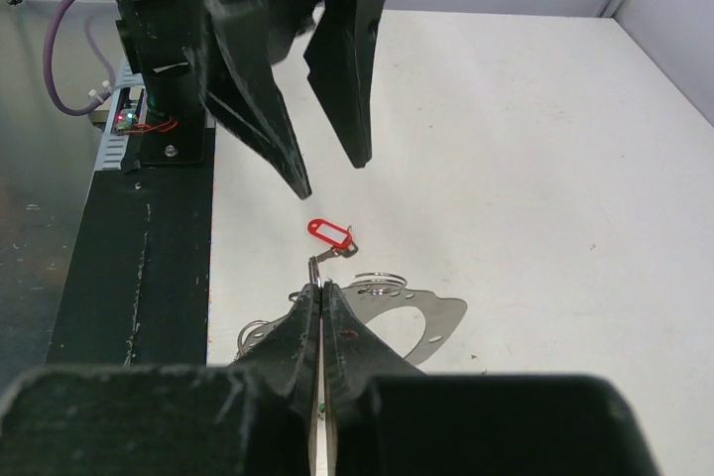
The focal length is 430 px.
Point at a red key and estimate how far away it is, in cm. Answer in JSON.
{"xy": [323, 228], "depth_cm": 44.4}
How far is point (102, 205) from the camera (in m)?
0.435
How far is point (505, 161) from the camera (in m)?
0.525
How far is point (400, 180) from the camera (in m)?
0.493
